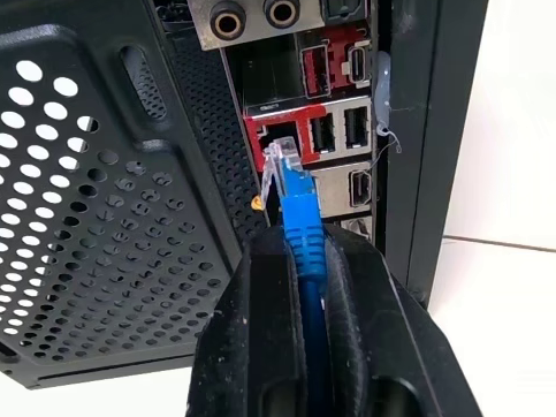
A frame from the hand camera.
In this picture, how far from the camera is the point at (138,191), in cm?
11.9 centimetres.
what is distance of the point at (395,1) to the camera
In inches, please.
3.4 inches.
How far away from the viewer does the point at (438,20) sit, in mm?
91 millimetres.
